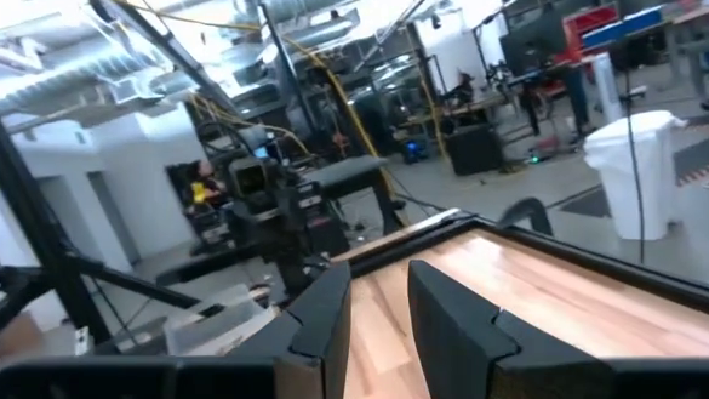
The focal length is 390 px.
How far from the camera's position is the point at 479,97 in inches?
204.53

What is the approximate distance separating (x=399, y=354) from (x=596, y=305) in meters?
0.224

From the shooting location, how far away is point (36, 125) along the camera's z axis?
14.707 ft

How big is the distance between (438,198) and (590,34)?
2.694m

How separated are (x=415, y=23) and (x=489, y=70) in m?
1.186

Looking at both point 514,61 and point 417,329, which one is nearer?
point 417,329

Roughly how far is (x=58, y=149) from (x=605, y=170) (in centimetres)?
557.3

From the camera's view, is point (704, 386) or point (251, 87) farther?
point (251, 87)

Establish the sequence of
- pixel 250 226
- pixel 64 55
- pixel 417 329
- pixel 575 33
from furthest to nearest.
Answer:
pixel 575 33
pixel 64 55
pixel 250 226
pixel 417 329

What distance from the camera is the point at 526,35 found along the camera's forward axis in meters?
4.306

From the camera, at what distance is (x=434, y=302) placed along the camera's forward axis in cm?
8.4

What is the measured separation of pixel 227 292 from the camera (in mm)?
709

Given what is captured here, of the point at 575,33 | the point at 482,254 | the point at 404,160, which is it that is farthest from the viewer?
the point at 404,160

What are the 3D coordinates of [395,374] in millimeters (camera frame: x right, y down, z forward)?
(45, 192, 426)

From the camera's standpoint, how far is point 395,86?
542.1 centimetres

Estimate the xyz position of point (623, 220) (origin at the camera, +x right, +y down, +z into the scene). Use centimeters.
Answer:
(149.1, 11.5, 217.1)

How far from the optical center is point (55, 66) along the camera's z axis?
3.924 metres

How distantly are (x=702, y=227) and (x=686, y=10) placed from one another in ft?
10.602

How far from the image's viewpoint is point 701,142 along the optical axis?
129.50 inches

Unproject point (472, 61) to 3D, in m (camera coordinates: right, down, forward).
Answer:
(1.584, -1.860, 5.317)

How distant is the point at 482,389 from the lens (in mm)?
64

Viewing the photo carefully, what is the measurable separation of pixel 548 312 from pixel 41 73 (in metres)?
5.050

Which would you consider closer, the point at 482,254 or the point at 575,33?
the point at 482,254
